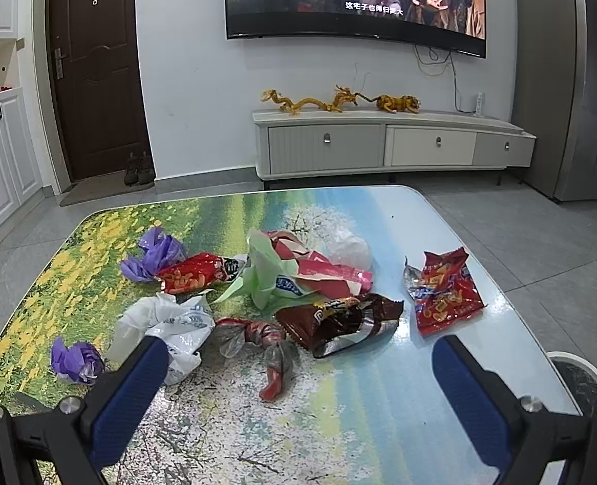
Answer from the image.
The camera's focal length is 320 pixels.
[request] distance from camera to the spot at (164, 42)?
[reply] 50.5 inches
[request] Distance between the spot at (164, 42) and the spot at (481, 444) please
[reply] 70.7 inches
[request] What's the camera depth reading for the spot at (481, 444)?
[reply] 2.4 inches
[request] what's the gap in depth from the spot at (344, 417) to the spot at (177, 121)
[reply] 52.8 inches
